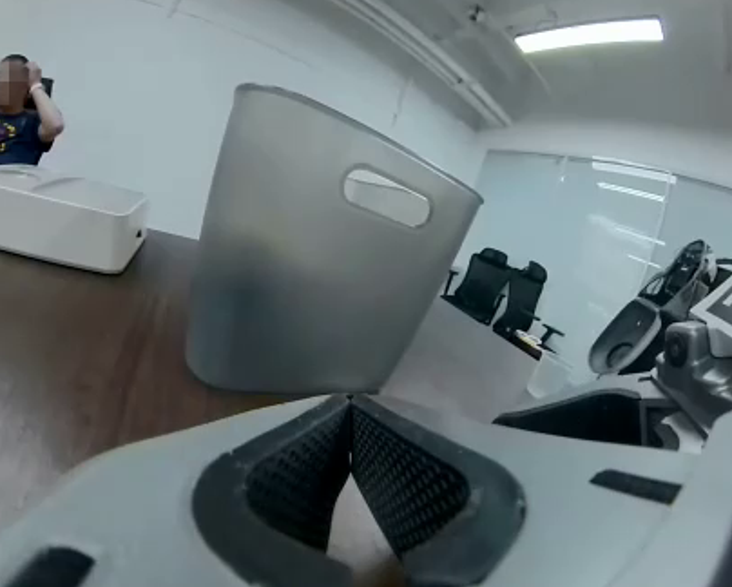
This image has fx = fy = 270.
Question: Which of the spot at column 470, row 202 and the spot at column 274, row 174 is the camera farther from?
Answer: the spot at column 470, row 202

Question: Say which is nearer to the lens: the spot at column 370, row 62 or the spot at column 229, row 290.
Answer: the spot at column 229, row 290

Question: From this vantage point, how far off is the spot at column 477, row 247?
Answer: 318.7 cm

Question: Does the camera see the spot at column 125, row 53 from a shorter distance than the spot at column 428, row 46? True or false?
Answer: true

